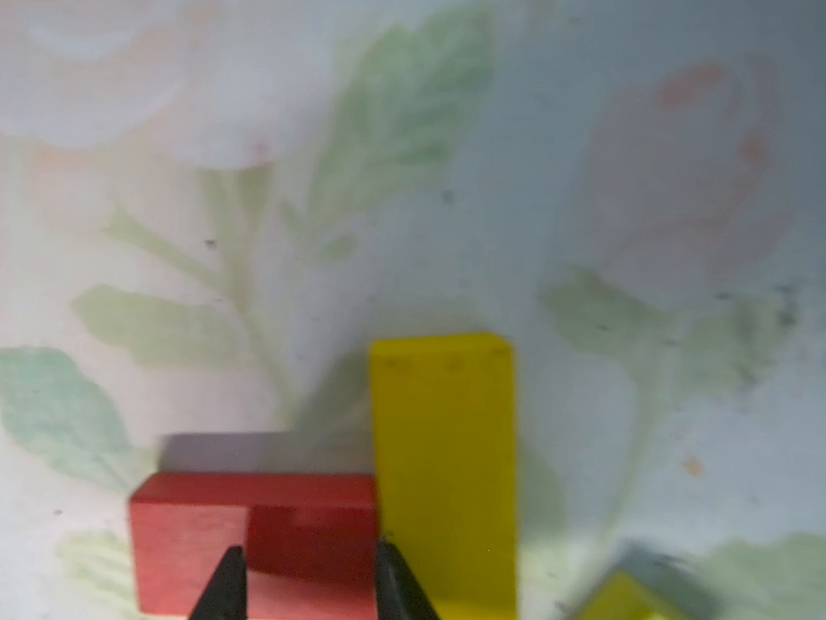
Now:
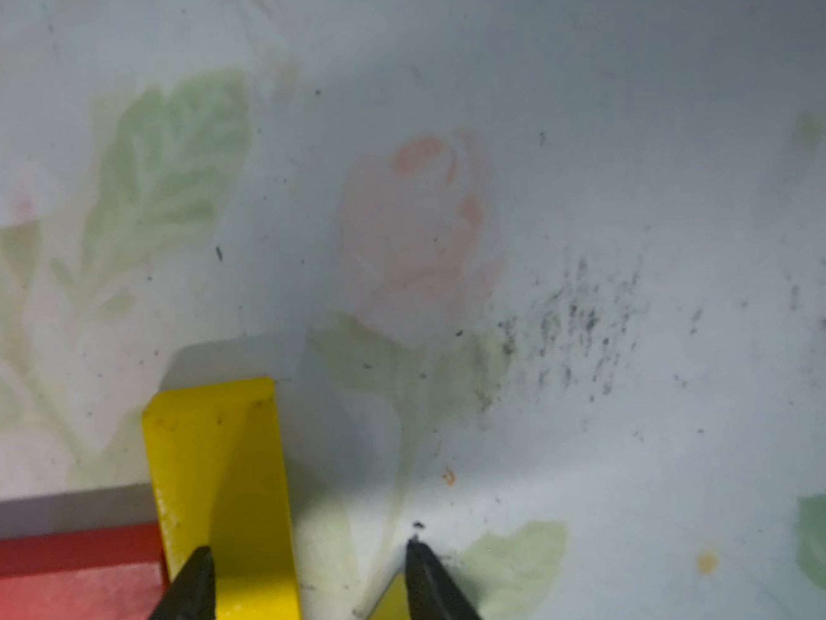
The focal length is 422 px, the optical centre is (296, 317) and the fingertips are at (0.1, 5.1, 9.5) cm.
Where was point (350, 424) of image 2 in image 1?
[575, 393]
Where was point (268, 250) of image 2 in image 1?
[500, 194]
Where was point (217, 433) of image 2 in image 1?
[447, 385]
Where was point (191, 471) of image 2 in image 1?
[415, 423]
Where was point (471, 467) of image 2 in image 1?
[724, 456]
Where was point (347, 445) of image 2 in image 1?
[568, 417]
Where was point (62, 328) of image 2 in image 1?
[284, 270]
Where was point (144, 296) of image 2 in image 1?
[366, 239]
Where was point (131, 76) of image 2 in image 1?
[377, 15]
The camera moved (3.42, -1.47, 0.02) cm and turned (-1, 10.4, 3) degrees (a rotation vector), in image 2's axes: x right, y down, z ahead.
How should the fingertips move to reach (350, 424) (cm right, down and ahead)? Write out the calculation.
Match in image 1: (575, 393)
Lens distortion: small
Without the rotation = (575, 393) rotated by (1, -10.4, -3) degrees = (478, 367)
Disparity in x = 478 − 350 = 128 px
Pixels from centre = 478 − 296 = 182 px
Depth = (focal length × move right − pixels from centre × move ahead) / disparity = (422 × 3.42 − 182 × 0.02) / 128 = (1443.24 − 3.64) / 128 = 1439.6 / 128 = 11.2 cm
Right of the camera ≈ 1.4 cm
Down from the camera ≈ 2.6 cm
From the fingertips = (right, down, depth) − fingertips = (1.4, 2.6, 11.2) − (0.1, 5.1, 9.5) = (1.3, -2.5, 1.7) cm
Between the fingers? no
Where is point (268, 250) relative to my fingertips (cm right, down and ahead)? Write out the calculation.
Match in image 1: (500, 194)
Lens distortion: small
Without the rotation = (500, 194) rotated by (1, -10.4, -3) degrees = (407, 186)
Disparity in x = 407 − 268 = 139 px
Pixels from centre = 407 − 296 = 111 px
Depth = (focal length × move right − pixels from centre × move ahead) / disparity = (422 × 3.42 − 111 × 0.02) / 139 = (1443.24 − 2.22) / 139 = 1441.02 / 139 = 10.4 cm
Right of the camera ≈ -0.7 cm
Down from the camera ≈ -1.5 cm
From the fingertips = (right, down, depth) − fingertips = (-0.7, -1.5, 10.4) − (0.1, 5.1, 9.5) = (-0.8, -6.6, 0.9) cm
Between the fingers? no
